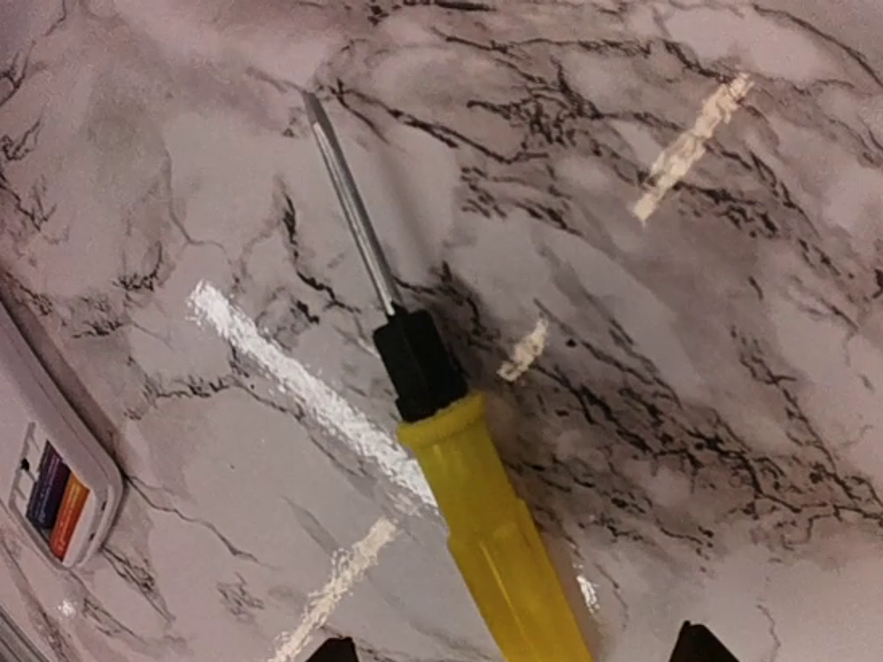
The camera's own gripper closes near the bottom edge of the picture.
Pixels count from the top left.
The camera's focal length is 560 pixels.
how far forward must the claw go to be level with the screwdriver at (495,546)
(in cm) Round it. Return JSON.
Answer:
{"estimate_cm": 2}
